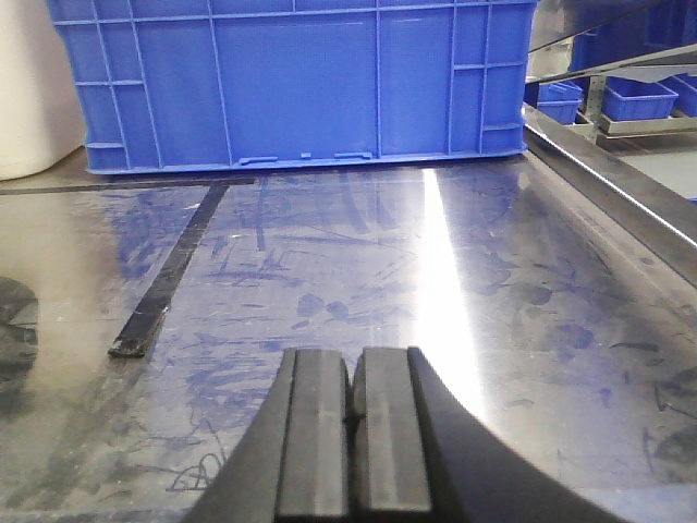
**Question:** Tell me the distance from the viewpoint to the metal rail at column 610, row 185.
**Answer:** About 14.6 in

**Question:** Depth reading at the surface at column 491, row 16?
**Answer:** About 17.6 in

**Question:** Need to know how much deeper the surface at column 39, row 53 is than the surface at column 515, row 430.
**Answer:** About 11.9 in

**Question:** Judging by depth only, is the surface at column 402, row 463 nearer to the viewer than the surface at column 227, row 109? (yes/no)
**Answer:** Yes

